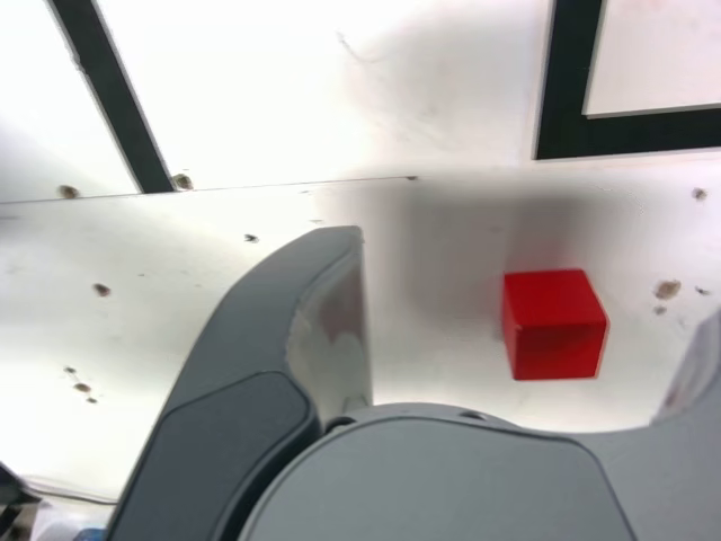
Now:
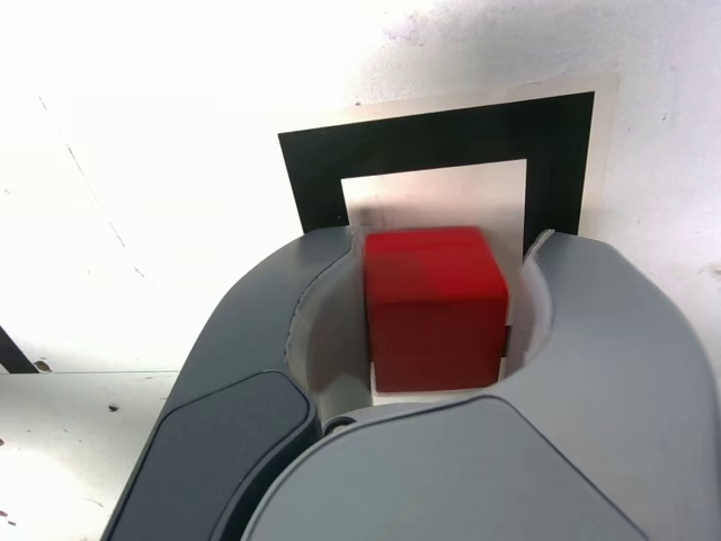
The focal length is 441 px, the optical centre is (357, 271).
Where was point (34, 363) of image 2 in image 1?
[173, 178]
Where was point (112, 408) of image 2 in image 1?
[249, 238]
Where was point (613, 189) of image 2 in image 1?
out of view
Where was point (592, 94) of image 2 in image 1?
out of view
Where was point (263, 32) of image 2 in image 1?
out of view
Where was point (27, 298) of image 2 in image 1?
[192, 80]
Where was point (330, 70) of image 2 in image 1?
out of view
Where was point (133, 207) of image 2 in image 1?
out of view
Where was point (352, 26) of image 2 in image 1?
out of view
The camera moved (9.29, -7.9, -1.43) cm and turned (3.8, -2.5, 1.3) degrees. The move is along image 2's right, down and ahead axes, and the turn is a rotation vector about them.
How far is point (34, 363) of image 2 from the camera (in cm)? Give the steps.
Same point in image 1: (173, 178)
Lens distortion: small
With the camera's turn undone = (173, 178) rotated by (-3.8, 2.5, -1.3) degrees = (195, 213)
Parallax in x = 195 - 34 = 161 px
Pixels from centre = 195 - 357 = -162 px
Depth = (focal length · move right - pixels from centre · move ahead) / parallax = (441 · 9.29 - (-162) · (-1.43)) / 161 = (4096.89 - 231.66) / 161 = 3865.23 / 161 = 24.0 cm
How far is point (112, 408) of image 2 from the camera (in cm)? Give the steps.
Same point in image 1: (249, 238)
Lens distortion: small
With the camera's turn undone = (249, 238) rotated by (-3.8, 2.5, -1.3) degrees = (269, 270)
Parallax in x = 269 - 112 = 157 px
Pixels from centre = 269 - 357 = -88 px
Depth = (focal length · move right - pixels from centre · move ahead) / parallax = (441 · 9.29 - (-88) · (-1.43)) / 157 = (4096.89 - 125.84) / 157 = 3971.05 / 157 = 25.3 cm
